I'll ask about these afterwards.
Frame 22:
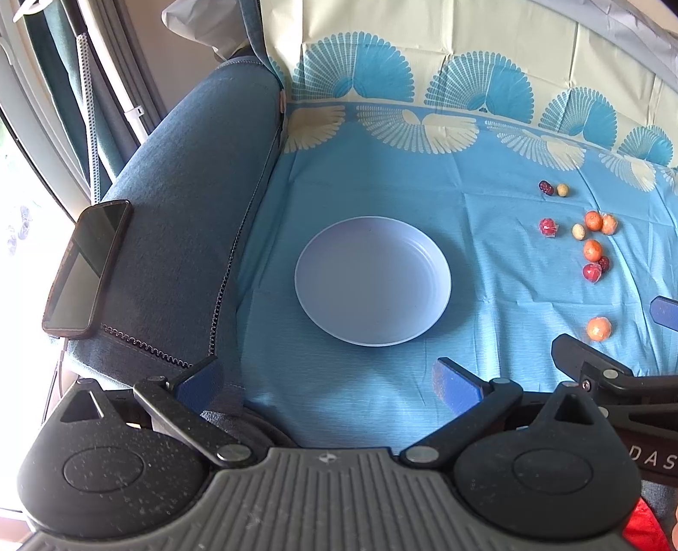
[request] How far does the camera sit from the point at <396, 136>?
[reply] 60.0 cm.
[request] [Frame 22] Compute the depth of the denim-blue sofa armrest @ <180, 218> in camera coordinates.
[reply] 32.1 cm.
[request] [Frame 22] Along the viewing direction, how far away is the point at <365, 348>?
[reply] 36.2 cm.
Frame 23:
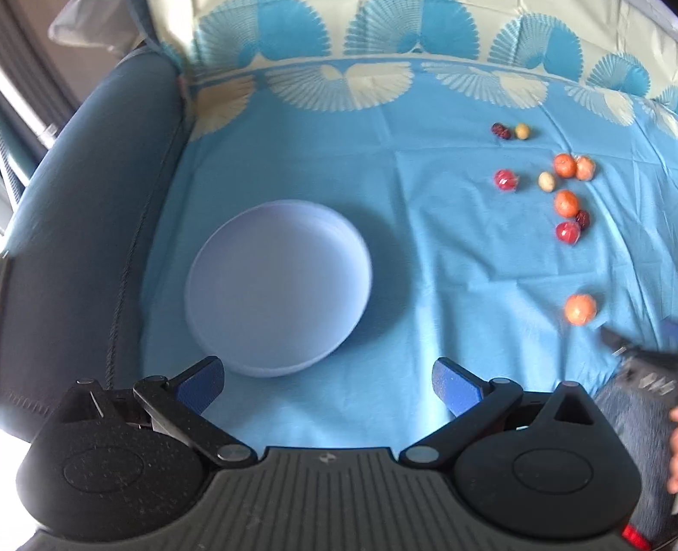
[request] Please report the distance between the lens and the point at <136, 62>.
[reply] 38.6 cm.
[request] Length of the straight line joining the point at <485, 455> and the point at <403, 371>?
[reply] 23.7 cm.
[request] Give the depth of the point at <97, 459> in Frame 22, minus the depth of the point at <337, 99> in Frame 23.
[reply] -43.6 cm.
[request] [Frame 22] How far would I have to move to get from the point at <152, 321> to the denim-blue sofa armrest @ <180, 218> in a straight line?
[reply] 12.3 cm.
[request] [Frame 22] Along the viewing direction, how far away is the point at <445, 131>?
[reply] 60.5 cm.
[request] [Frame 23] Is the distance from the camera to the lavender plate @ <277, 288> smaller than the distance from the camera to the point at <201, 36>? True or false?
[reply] True.
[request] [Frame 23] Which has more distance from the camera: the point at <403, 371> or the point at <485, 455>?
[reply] The point at <403, 371>.
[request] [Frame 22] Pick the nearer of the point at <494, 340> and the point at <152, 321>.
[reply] The point at <152, 321>.
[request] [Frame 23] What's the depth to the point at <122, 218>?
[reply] 32.0 cm.
